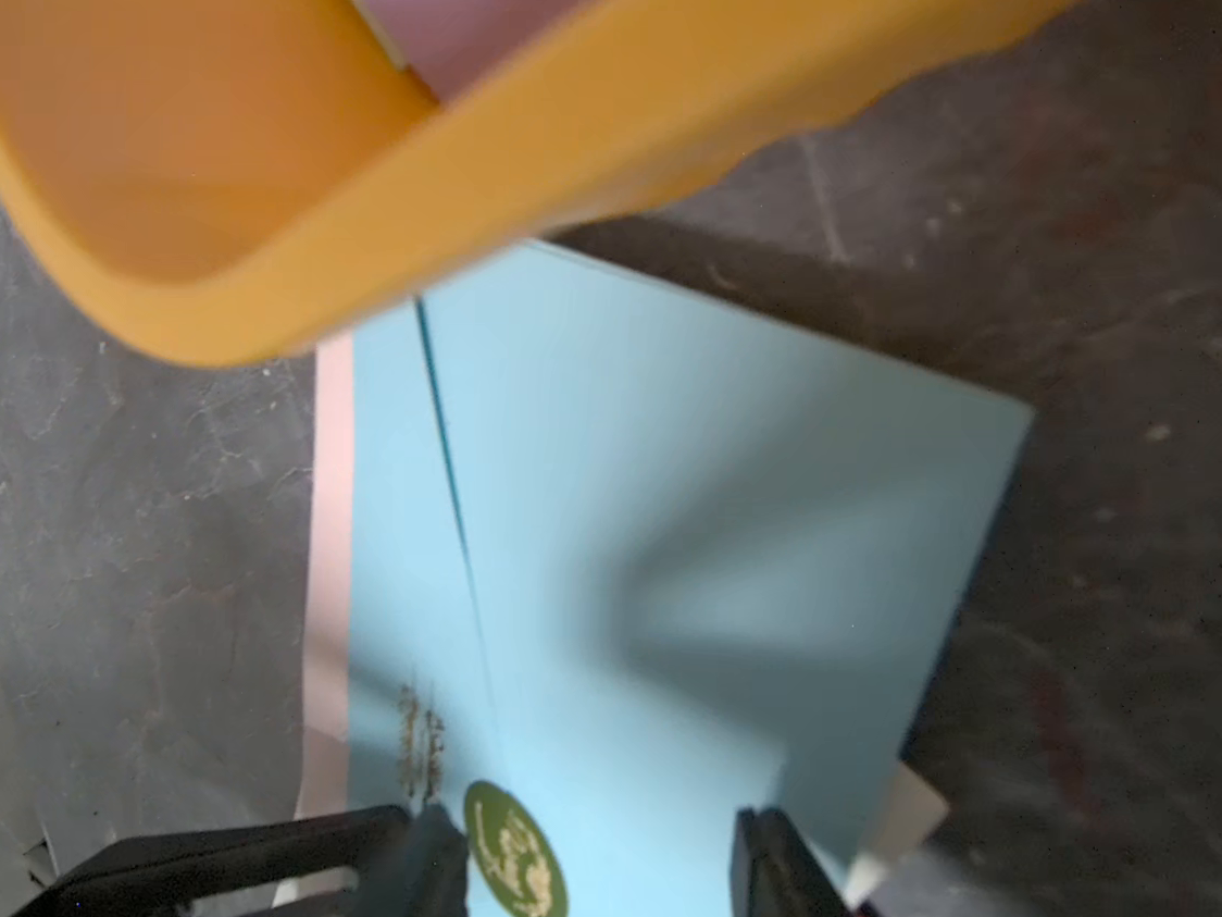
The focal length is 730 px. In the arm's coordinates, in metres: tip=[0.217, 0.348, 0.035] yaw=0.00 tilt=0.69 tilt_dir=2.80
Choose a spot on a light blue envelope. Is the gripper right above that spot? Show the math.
Light blue envelope: pixel (701, 494)
Spot straight below the gripper: (694, 754)
Offset right in the image ≈ 0.000 m
Offset up in the image ≈ 0.038 m
Image right, in the arm's axes = (cos(yaw), sin(yaw)) = (cos(0.00), sin(0.00)) = (1.000, 0.000)
Image up, in the arm's axes = (-sin(yaw), cos(yaw)) = (0.000, 1.000)
Move = offset right × image right + offset up × image up = 0.000 × (1.000, 0.000) + 0.038 × (0.000, 1.000) = (0.000, 0.038) m
New position = tip + move = (0.217, 0.348) + (0.000, 0.038) = (0.217, 0.386) m
Length of the move = √(0.000² + 0.038²) = 0.038 m
Lined up (within 0.02 m)? 0.038 ≥ 0.02, so no
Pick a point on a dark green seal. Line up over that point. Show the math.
Dark green seal: pixel (513, 857)
Spot straight below the gripper: (694, 754)
Offset right in the image ≈ -0.039 m
Offset up in the image ≈ -0.040 m
Image right, in the arm's axes = (cos(yaw), sin(yaw)) = (cos(0.00), sin(0.00)) = (1.000, 0.000)
Image up, in the arm's axes = (-sin(yaw), cos(yaw)) = (0.000, 1.000)
Move = offset right × image right + offset up × image up = -0.039 × (1.000, 0.000) + (-0.040) × (0.000, 1.000) = (-0.039, -0.040) m
New position = tip + move = (0.217, 0.348) + (-0.039, -0.040) = (0.178, 0.308) m
Length of the move = √((-0.039)² + (-0.040)²) = 0.056 m
Lined up before moving (within 0.02 m)? 0.056 ≥ 0.02, so no
